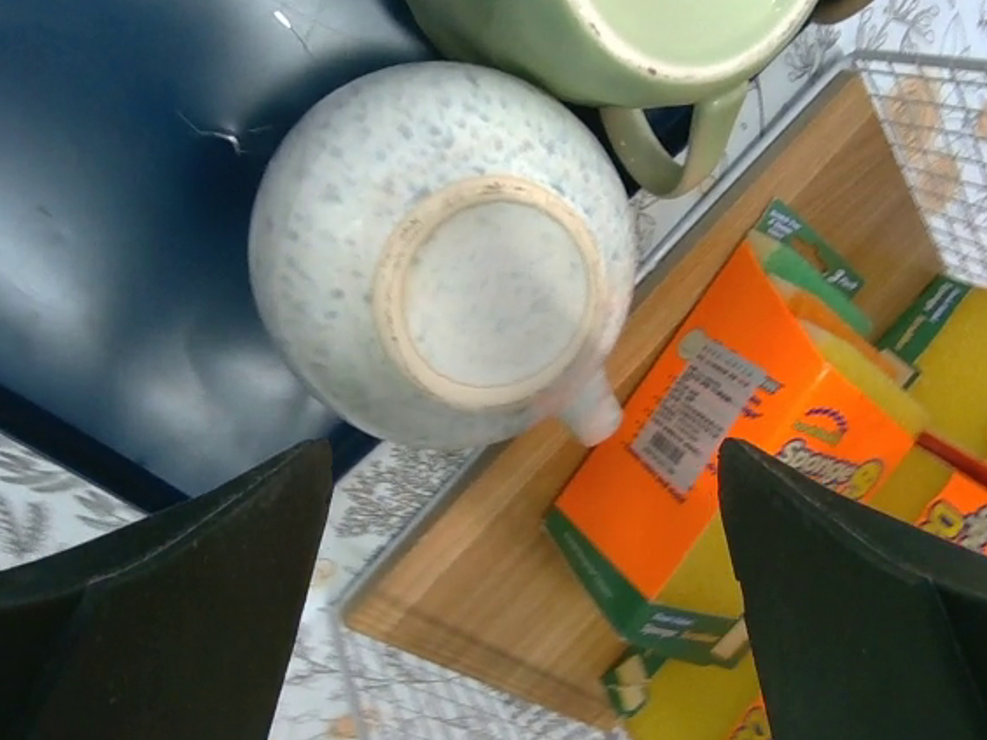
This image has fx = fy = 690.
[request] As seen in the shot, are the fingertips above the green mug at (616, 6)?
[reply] No.
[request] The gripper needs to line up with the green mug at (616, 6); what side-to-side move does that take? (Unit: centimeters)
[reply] Roughly 1.8 centimeters to the right.
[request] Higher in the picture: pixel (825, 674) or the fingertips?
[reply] The fingertips are higher in the picture.
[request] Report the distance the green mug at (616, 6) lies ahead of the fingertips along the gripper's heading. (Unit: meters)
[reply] 0.057 meters or so.
